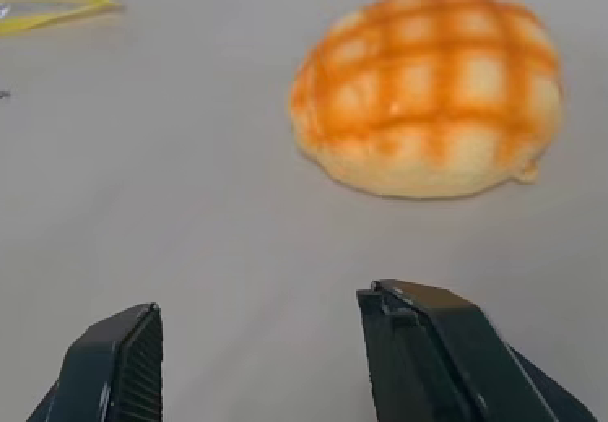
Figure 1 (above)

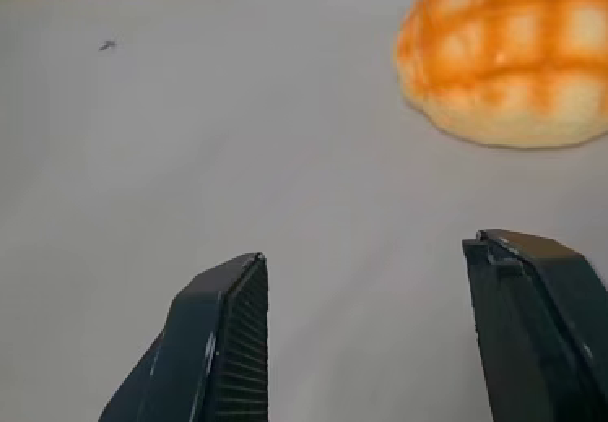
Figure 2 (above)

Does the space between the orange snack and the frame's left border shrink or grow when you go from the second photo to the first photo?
Shrink.
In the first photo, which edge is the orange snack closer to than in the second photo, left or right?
Left.
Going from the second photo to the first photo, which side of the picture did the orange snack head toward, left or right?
Left.
